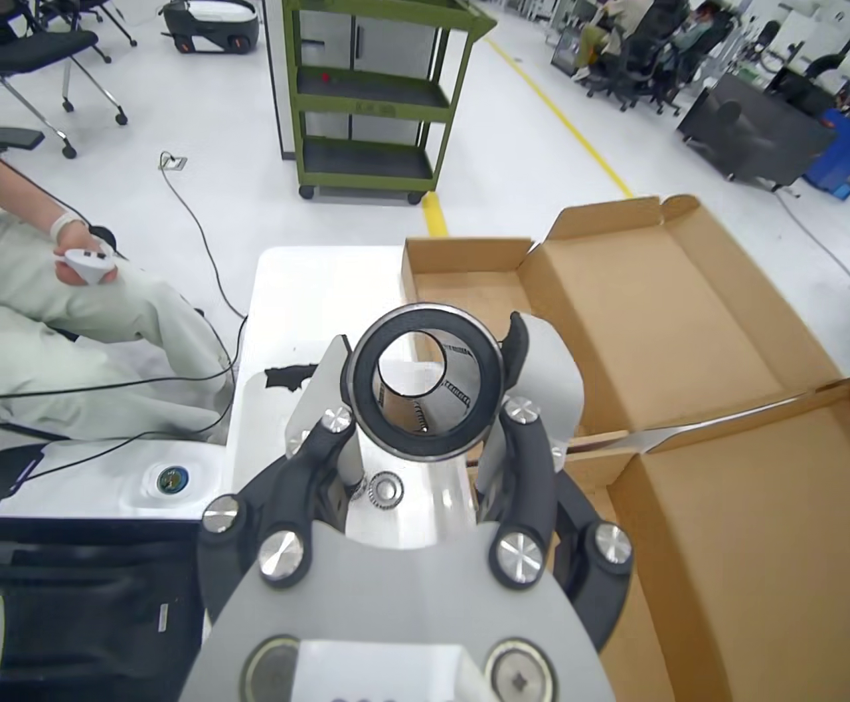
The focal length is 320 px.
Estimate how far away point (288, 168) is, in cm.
161.3
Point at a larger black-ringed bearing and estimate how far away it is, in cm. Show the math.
Position in the image: (420, 315)
Edge pixels: (424, 302), (424, 461)
Span in pixels = 461 - 302 = 159 px
Actual span ≈ 5.0 cm
Distance from the camera = focal length × actual span / span in pixels = 320 × 5.0 / 159 = 10.1 cm
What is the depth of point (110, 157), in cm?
148.3
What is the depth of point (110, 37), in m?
2.383
